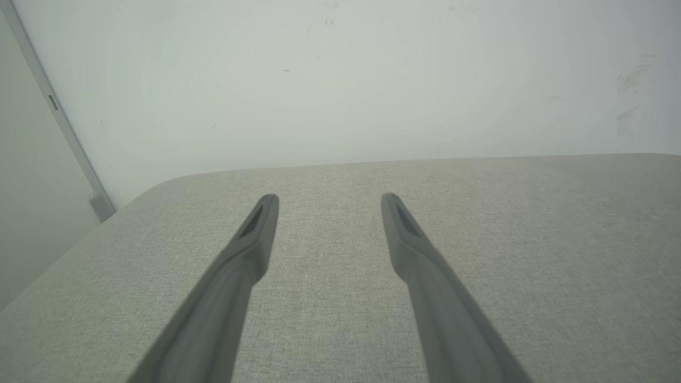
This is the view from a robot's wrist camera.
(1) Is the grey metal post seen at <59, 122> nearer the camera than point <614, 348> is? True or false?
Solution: False
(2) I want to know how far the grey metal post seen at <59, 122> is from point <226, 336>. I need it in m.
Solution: Roughly 0.947 m
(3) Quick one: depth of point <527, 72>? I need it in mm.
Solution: Roughly 595 mm
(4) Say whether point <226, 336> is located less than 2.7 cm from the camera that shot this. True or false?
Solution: False
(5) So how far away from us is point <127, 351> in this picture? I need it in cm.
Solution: Roughly 20.4 cm
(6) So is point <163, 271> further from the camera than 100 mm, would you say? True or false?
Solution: True
